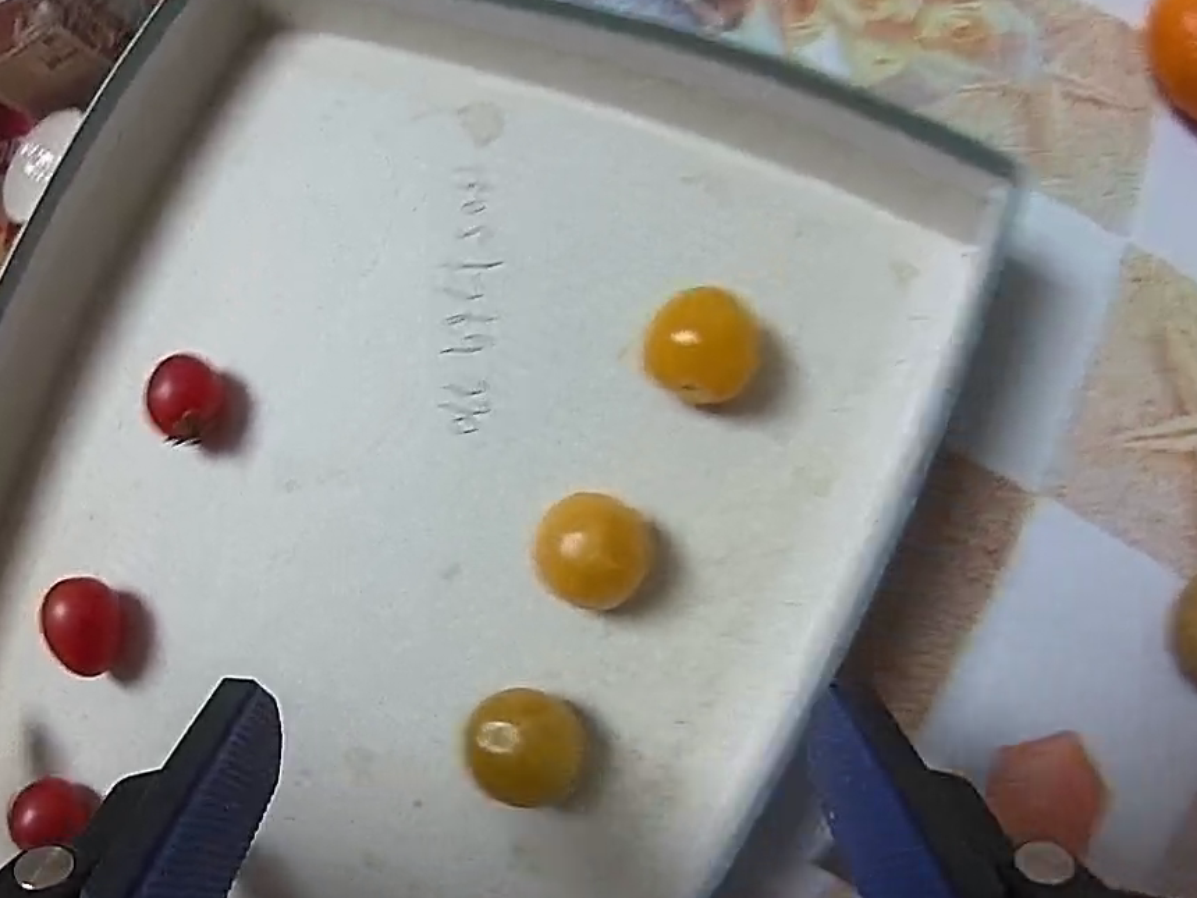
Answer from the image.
Please say whether the yellow cherry tomato seen at (519, 735) is narrow enough for gripper fingers that open to 0.042 m.
Yep
To get to the tray seen at (411, 201), does the yellow cherry tomato seen at (519, 735) need to travel up or down in the frame?
Up
